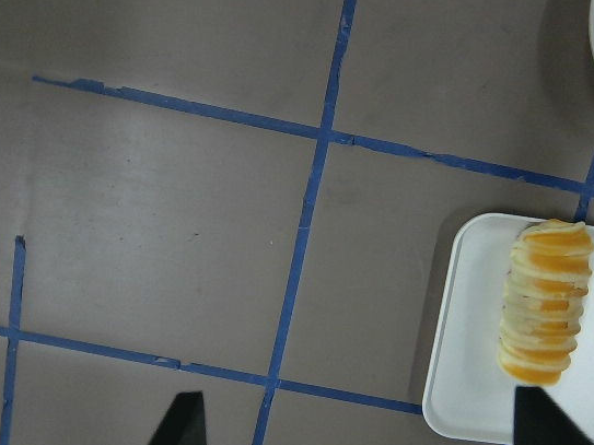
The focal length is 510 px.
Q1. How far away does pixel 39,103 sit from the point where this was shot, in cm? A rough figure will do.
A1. ~44 cm

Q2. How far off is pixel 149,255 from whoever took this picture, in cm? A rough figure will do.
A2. ~47 cm

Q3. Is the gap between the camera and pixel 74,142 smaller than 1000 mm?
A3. yes

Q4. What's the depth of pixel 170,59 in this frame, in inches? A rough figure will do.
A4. ~17 in

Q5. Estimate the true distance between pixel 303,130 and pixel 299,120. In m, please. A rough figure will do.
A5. ~0.01 m

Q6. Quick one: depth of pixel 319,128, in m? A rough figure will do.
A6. ~0.43 m

